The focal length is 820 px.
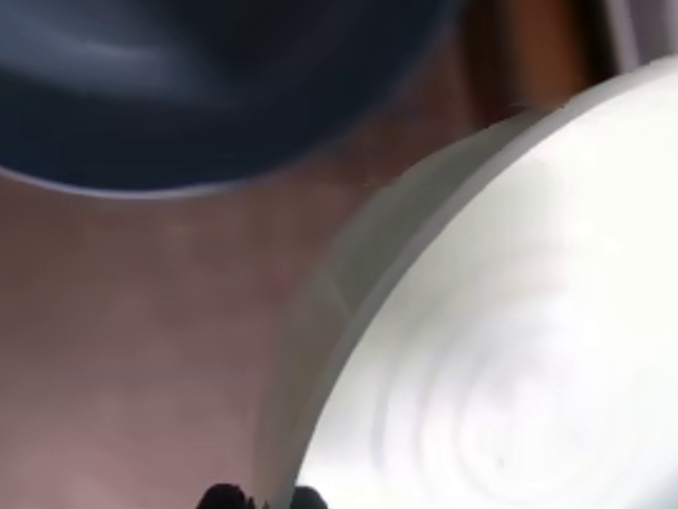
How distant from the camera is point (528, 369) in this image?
137 mm

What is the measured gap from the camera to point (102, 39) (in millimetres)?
251

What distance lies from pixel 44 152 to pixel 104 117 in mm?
32

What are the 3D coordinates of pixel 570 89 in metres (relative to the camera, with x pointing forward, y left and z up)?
(0.305, -0.083, 0.060)

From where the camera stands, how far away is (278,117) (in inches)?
9.64

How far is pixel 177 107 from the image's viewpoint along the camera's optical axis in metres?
0.253

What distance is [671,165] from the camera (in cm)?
13.0

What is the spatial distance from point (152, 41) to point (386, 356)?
167mm

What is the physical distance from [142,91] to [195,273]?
0.204 ft

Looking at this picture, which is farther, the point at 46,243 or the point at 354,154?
the point at 354,154

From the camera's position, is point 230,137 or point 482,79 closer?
point 230,137

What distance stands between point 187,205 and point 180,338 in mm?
45

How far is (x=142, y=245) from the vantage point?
0.871 feet

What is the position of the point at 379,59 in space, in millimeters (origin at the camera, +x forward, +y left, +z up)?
(242, -11, 57)

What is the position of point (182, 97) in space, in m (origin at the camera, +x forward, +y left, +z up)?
(0.255, 0.050, 0.050)

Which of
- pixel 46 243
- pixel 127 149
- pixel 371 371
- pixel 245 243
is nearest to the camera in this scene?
pixel 371 371

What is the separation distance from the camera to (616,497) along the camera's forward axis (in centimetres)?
14.9

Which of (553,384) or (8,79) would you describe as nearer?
(553,384)

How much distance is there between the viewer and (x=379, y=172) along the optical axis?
28.6 centimetres

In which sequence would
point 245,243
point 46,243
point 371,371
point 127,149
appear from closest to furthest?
point 371,371 < point 127,149 < point 46,243 < point 245,243

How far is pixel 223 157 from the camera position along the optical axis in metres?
0.232

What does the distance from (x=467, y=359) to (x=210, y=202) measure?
0.154 meters

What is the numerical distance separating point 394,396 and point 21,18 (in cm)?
18.0
